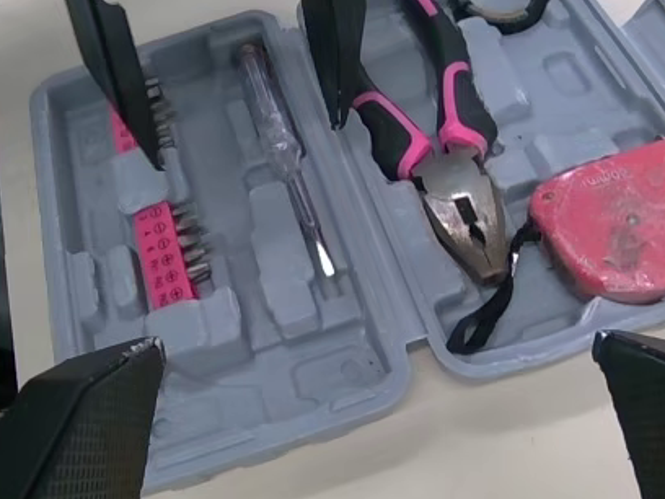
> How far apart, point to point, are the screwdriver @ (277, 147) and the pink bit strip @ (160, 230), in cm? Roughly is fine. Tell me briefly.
Measured in 3D, the distance from the screwdriver @ (277, 147) to the pink bit strip @ (160, 230) is 6 cm.
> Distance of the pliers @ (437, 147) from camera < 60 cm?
yes
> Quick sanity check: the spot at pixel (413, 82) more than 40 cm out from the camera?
no
